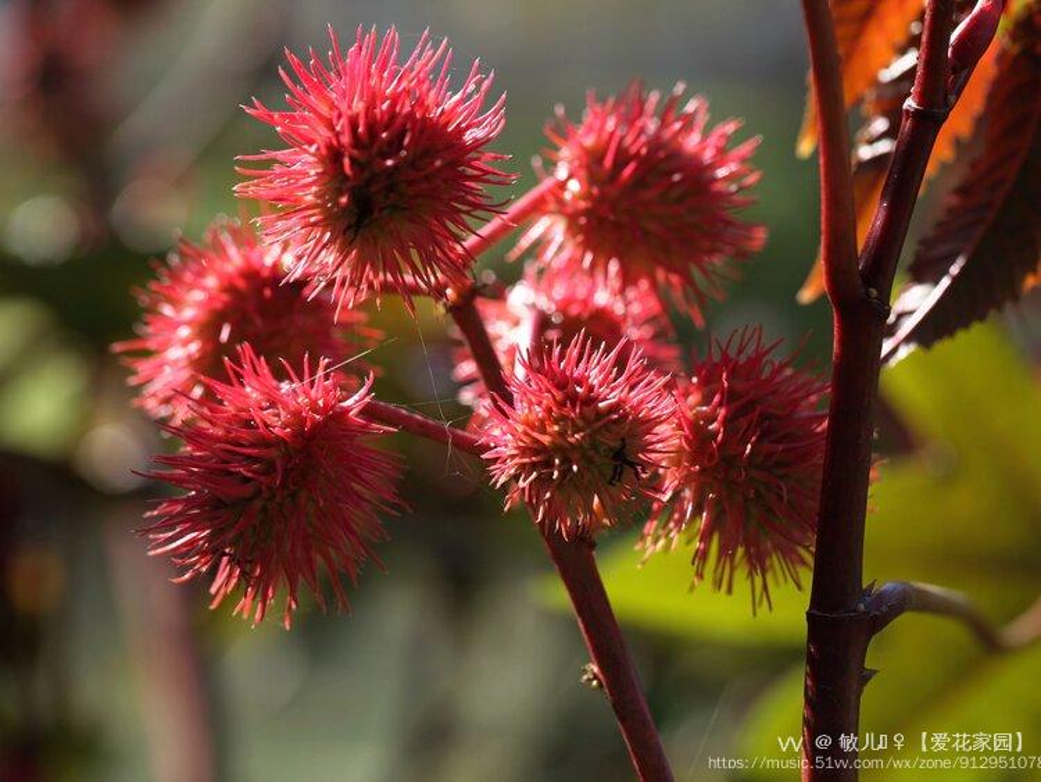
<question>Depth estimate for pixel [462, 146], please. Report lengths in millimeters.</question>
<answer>It's 225 mm away.</answer>
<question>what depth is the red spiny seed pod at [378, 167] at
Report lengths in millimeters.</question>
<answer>I'd estimate 222 mm.</answer>
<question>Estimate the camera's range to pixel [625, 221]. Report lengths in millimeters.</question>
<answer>I'd say 251 mm.</answer>
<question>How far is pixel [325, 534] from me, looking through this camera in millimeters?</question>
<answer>Roughly 225 mm from the viewpoint.</answer>
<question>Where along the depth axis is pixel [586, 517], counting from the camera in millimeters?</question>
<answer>Maybe 215 mm.</answer>
